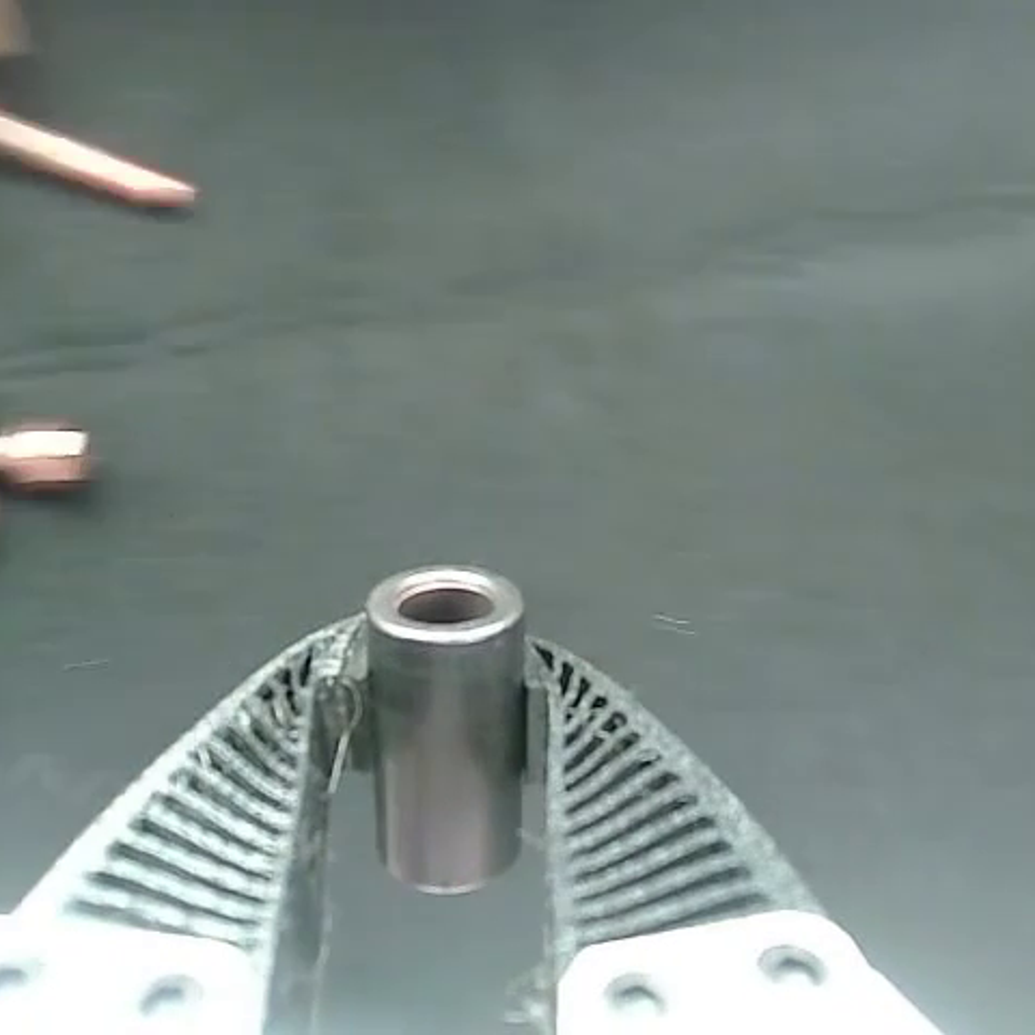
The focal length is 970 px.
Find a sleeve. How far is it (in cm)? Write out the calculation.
Pixel: (447, 753)
Opposite edges: (372, 731), (525, 727)
Span in the image = √((525 − 372)² + (731 − 727)²) = 153 px
Real span ≈ 1.9 cm
Distance = focal length × real span ÷ span in the image = 970 × 1.9 ÷ 153 = 12.0 cm
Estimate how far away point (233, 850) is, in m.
0.089
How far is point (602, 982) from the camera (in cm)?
7.5
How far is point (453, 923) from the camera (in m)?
0.265
